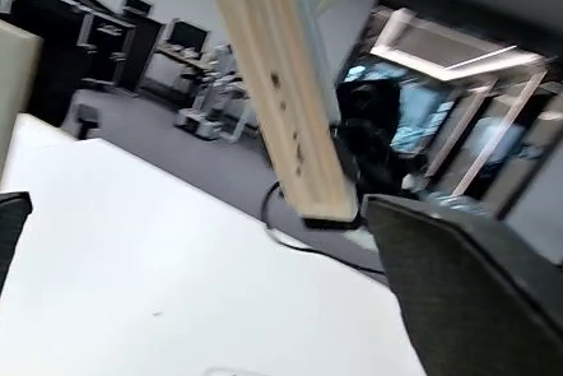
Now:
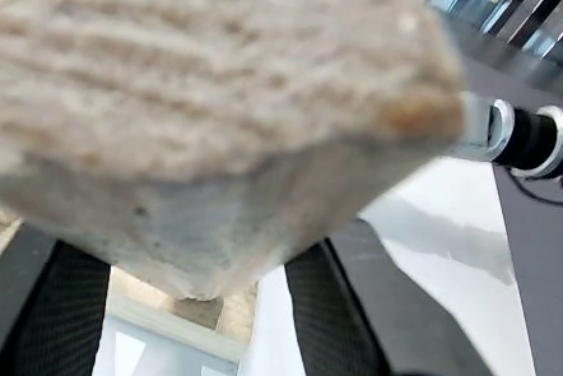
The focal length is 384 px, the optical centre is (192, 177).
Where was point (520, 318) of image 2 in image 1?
out of view
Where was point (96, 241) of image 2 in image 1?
moved
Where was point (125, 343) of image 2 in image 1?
out of view
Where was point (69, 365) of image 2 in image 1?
on the gripper
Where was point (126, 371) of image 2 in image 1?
out of view
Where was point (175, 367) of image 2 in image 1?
out of view
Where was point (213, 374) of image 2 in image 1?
out of view
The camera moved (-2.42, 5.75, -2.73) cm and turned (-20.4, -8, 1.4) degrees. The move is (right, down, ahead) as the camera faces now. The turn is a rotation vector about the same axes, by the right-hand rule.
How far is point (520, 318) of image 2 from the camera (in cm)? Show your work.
Match in image 1: out of view, so can't triangulate
Estimated depth ≈ 35.2 cm
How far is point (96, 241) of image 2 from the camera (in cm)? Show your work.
Match in image 1: it moved, so can't triangulate
Estimated depth ≈ 6.3 cm
